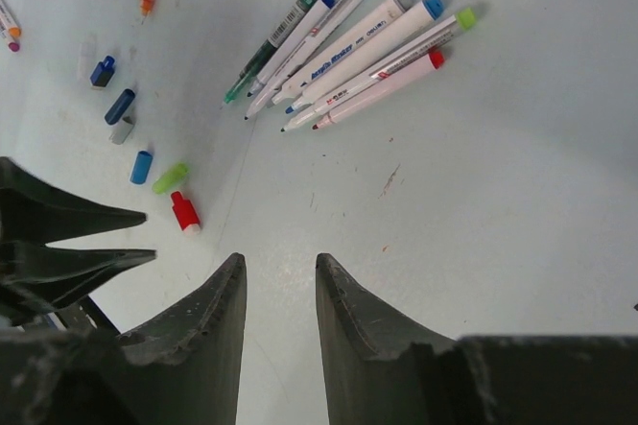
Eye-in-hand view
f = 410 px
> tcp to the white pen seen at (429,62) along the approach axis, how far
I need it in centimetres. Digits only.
12.1
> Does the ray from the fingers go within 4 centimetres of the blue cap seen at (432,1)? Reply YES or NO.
NO
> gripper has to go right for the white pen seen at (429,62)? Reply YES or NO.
YES
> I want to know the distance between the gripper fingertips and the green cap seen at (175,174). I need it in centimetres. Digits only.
22.5
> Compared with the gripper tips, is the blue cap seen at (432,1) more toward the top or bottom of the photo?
top
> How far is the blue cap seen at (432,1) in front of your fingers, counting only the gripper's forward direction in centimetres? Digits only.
14.3
